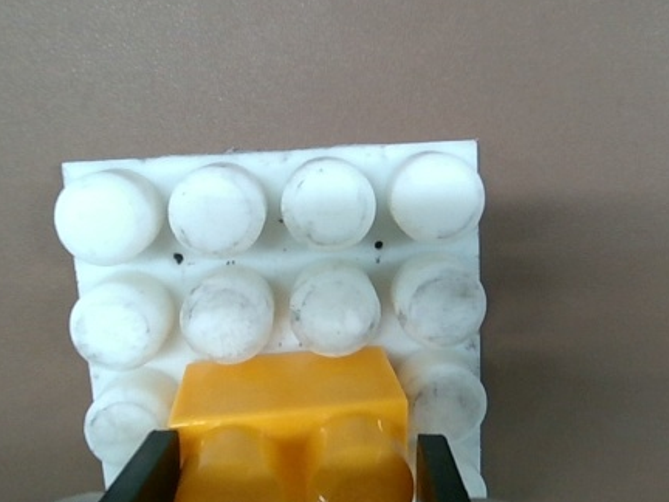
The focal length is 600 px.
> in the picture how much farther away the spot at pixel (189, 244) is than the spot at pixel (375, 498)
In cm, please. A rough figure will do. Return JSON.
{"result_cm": 3}
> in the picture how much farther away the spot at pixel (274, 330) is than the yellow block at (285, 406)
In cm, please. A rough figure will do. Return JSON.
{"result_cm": 3}
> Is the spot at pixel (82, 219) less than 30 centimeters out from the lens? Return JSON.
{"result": true}
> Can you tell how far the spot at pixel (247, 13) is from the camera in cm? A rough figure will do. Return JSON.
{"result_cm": 18}
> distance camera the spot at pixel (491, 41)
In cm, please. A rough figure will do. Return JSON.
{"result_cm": 19}
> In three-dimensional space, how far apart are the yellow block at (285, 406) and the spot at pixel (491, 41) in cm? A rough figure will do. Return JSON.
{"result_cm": 13}
